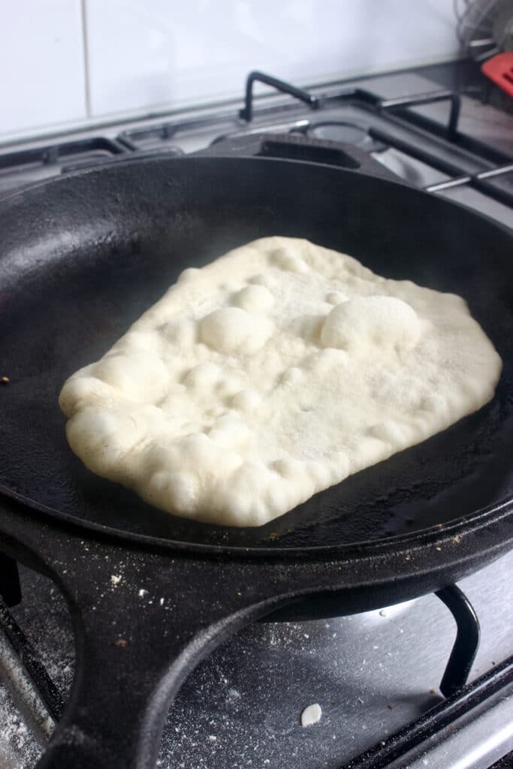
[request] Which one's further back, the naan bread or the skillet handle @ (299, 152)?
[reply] The skillet handle, by depth.
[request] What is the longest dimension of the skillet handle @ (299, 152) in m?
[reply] I'd guess 0.126 m.
